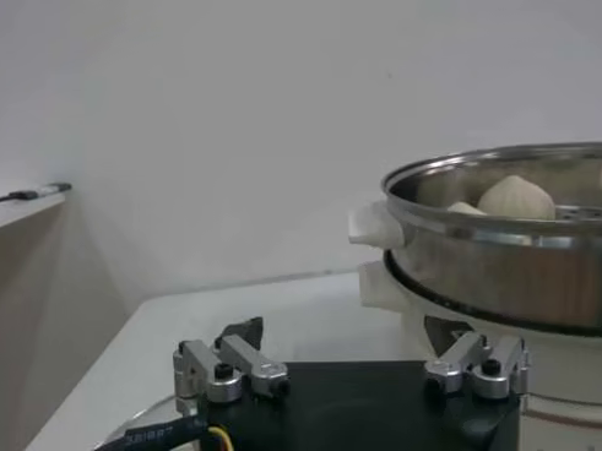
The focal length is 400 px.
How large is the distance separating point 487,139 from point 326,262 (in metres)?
0.344

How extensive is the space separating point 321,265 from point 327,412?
58.5 cm

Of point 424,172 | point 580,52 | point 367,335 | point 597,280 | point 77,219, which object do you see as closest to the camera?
point 597,280

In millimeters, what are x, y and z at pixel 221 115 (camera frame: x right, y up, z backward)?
(-127, 176, -656)

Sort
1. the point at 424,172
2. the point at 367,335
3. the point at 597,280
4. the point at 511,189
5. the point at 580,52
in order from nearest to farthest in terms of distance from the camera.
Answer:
the point at 597,280, the point at 511,189, the point at 424,172, the point at 367,335, the point at 580,52

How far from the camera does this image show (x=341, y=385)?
0.155m

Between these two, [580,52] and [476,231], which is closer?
[476,231]

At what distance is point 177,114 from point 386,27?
355mm

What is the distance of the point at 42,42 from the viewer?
0.633m

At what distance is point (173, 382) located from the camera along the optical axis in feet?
1.610

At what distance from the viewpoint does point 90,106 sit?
65.8 centimetres

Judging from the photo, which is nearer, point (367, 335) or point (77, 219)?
point (367, 335)

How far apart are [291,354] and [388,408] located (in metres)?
0.387

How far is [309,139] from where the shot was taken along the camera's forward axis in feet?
2.168

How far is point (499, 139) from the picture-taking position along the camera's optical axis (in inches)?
25.56

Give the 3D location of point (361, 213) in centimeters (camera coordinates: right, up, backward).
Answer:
(5.5, 1.1, -36.5)

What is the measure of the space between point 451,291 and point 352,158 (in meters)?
0.420

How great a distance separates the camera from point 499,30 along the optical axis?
601mm

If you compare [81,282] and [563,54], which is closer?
[563,54]

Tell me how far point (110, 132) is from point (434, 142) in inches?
20.83

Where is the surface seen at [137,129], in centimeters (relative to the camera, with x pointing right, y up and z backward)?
(-26.3, 15.5, -66.6)

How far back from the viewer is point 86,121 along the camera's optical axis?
0.666 m

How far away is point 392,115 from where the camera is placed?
64.5 cm
